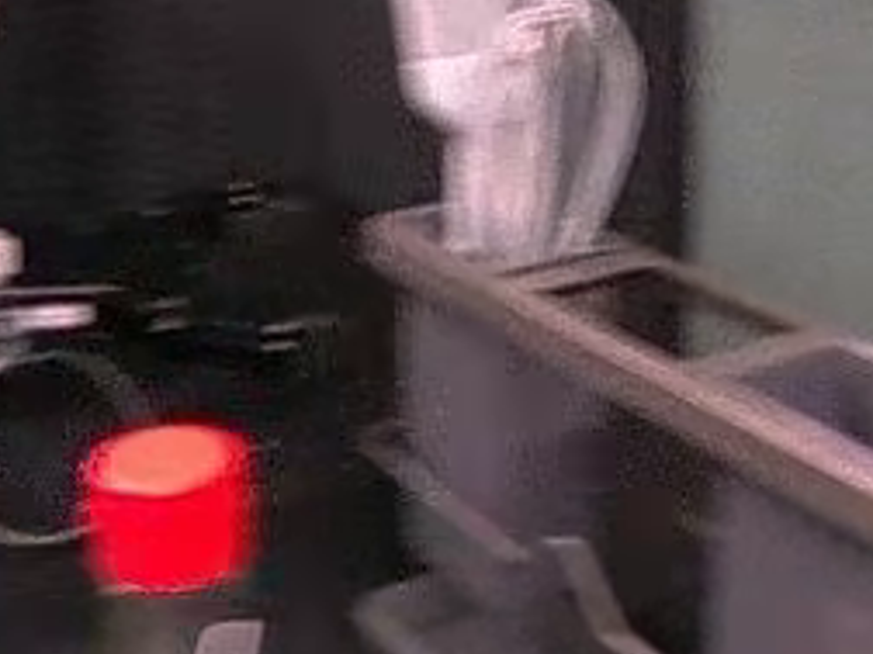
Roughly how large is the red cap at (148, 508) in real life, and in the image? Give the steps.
Physical size: about 3.3 cm
Edges: (81, 508), (251, 508)
Size in the image = 251 - 81 = 170 px
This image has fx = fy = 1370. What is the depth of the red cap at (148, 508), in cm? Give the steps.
Depth = focal length * physical size / size in the image = 1370 * 3.3 / 170 = 26.6 cm
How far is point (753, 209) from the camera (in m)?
1.08
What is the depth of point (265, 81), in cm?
101.7
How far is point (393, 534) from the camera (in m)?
0.56
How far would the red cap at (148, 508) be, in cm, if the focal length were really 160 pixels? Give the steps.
Depth = focal length * physical size / size in the image = 160 * 3.3 / 170 = 3.1 cm
